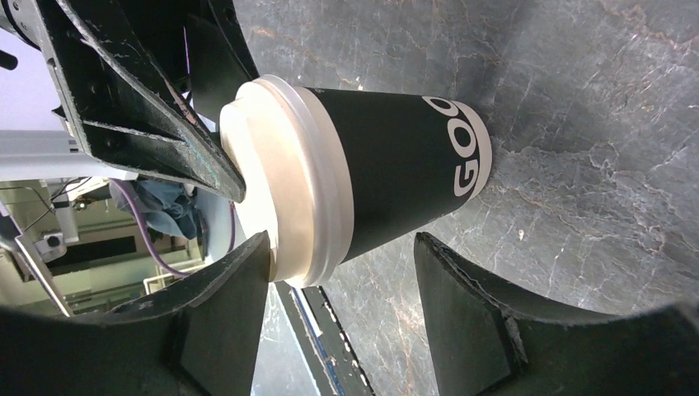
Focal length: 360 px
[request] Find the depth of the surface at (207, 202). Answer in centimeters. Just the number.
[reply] 84.4
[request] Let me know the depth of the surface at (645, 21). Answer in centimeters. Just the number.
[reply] 12.7
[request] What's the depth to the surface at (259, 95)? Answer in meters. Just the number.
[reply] 0.130
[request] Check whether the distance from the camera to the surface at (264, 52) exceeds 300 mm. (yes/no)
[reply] Yes.
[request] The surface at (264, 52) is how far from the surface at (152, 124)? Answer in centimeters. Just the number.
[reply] 30.0
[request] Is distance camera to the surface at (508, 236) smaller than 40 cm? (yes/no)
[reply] Yes.
